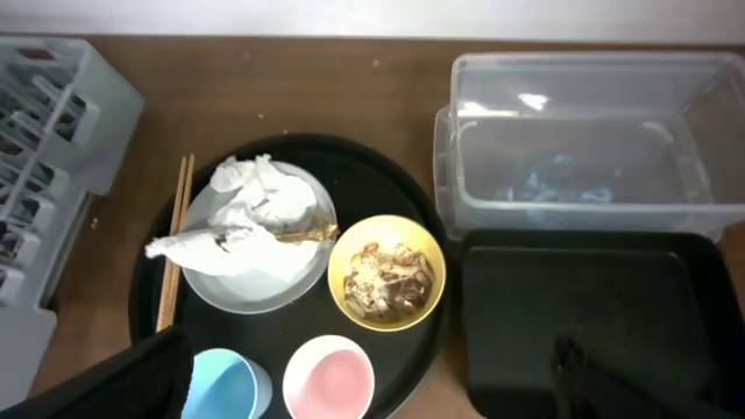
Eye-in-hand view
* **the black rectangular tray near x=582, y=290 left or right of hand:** right
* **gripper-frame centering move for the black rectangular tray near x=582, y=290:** 23.5 cm right / 18.4 cm down
